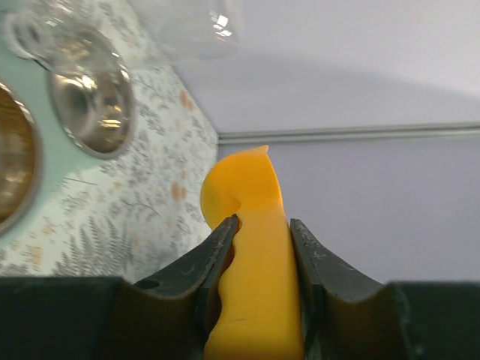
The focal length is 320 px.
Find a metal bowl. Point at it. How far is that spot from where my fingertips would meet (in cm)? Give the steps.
Where the fingertips would meet: at (262, 224), depth ≈ 14.9 cm
Metal bowl: at (91, 90), depth ≈ 36.0 cm
Ahead = object depth - fingertip depth = 36.0 - 14.9 = 21.1 cm
Right of the fingertips ≈ -19.5 cm
Down from the fingertips ≈ -12.4 cm
Straight-line distance = √(ahead² + right² + down²) = √(21.1² + (-19.5)² + (-12.4)²) = 31.3 cm
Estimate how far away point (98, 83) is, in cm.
36.5
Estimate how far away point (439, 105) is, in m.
0.773
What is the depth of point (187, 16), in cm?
51.9
